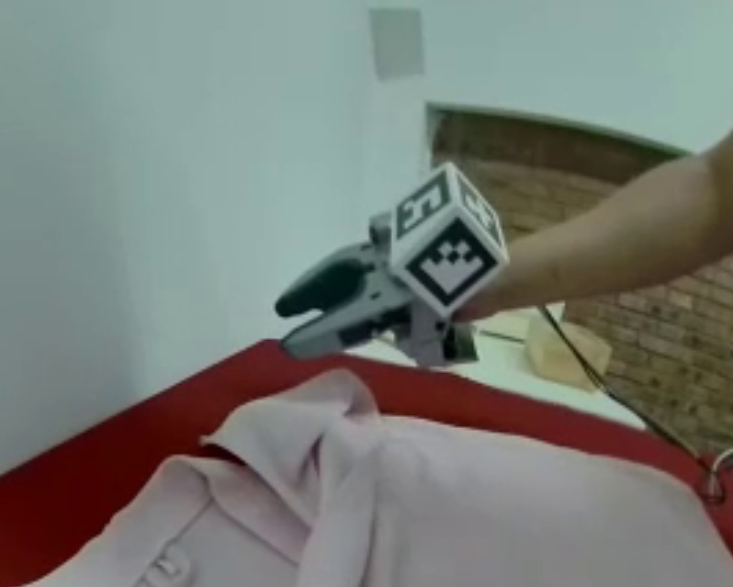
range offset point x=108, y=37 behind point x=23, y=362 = 7.2 centimeters
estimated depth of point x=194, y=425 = 34.1 centimeters
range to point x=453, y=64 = 139.2 centimeters
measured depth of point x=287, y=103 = 72.2 centimeters
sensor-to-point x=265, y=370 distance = 52.1 centimeters
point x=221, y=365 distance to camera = 51.2 centimeters
